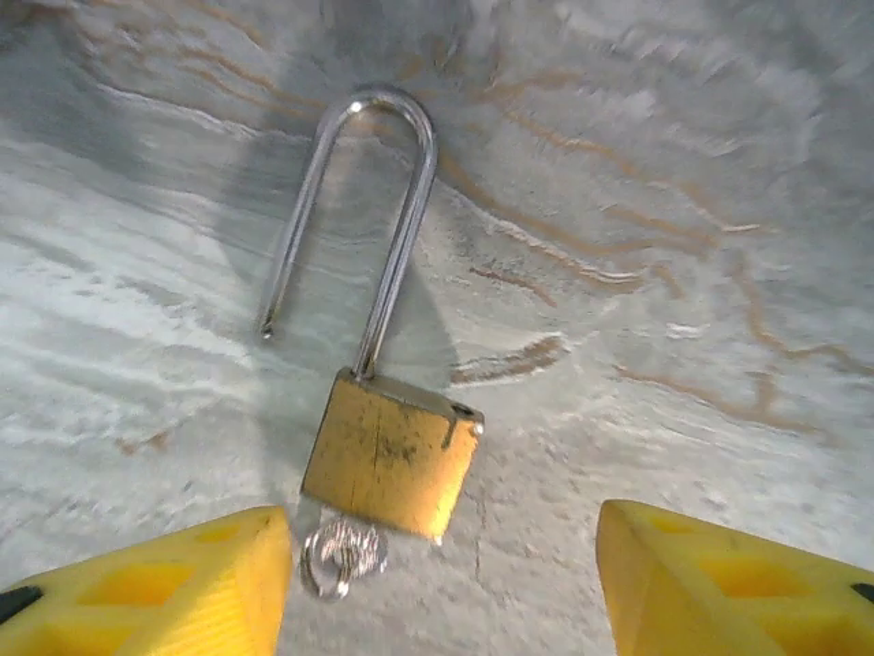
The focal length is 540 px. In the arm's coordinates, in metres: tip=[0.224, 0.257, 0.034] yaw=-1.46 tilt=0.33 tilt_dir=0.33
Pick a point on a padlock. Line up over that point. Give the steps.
Padlock: pixel (392, 455)
Spot straight below the gripper: (447, 515)
Offset right in the image ≈ -0.010 m
Offset up in the image ≈ 0.012 m
Image right, in the arm's axes = (cos(yaw), sin(yaw)) = (cos(-1.46), sin(-1.46)) = (0.111, -0.994)
Image up, in the arm's axes = (-sin(yaw), cos(yaw)) = (0.994, 0.111)
Move = offset right · image right + offset up · image up = -0.010 · (0.111, -0.994) + 0.012 · (0.994, 0.111) = (0.011, 0.011) m
Target = tip + move = (0.224, 0.257) + (0.011, 0.011) = (0.235, 0.268) m
Length of the move = √(0.011² + 0.011²) = 0.016 m
Lined up already (within 0.02 m)? 0.016 < 0.02, so yes
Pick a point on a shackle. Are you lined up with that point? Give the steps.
Shackle: pixel (385, 96)
Spot straight below the gripper: (447, 515)
Offset right in the image ≈ -0.010 m
Offset up in the image ≈ 0.079 m
Image right, in the arm's axes = (cos(yaw), sin(yaw)) = (cos(-1.46), sin(-1.46)) = (0.111, -0.994)
Image up, in the arm's axes = (-sin(yaw), cos(yaw)) = (0.994, 0.111)
Move = offset right · image right + offset up · image up = -0.010 · (0.111, -0.994) + 0.079 · (0.994, 0.111) = (0.077, 0.019) m
Target = tip + move = (0.224, 0.257) + (0.077, 0.019) = (0.301, 0.276) m
Length of the move = √(0.077² + 0.019²) = 0.079 m
Lined up (within 0.02 m)? 0.079 ≥ 0.02, so no
